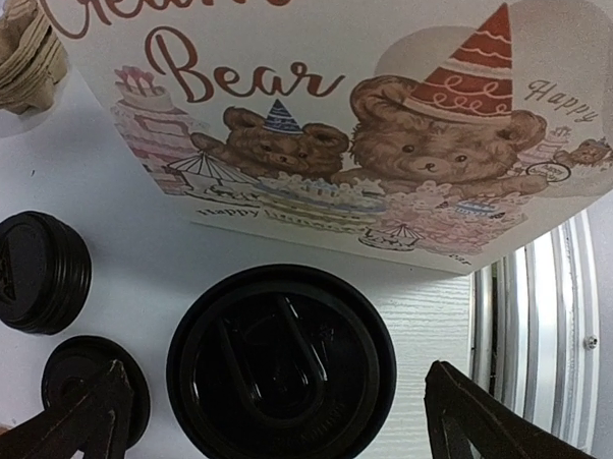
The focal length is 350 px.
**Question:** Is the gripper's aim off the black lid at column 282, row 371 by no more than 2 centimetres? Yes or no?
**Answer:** yes

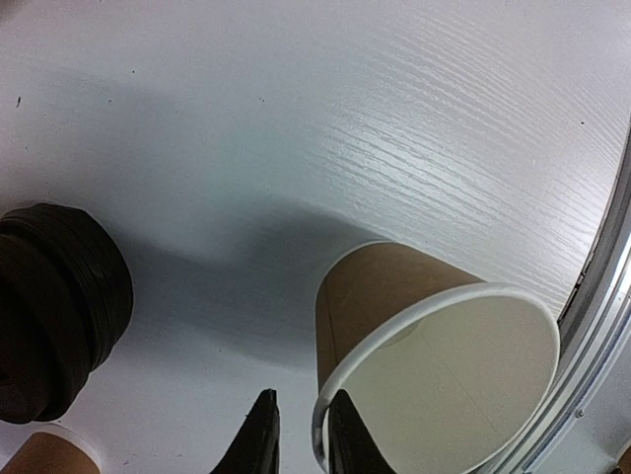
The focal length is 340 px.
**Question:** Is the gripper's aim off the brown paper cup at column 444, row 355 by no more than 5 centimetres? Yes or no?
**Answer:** no

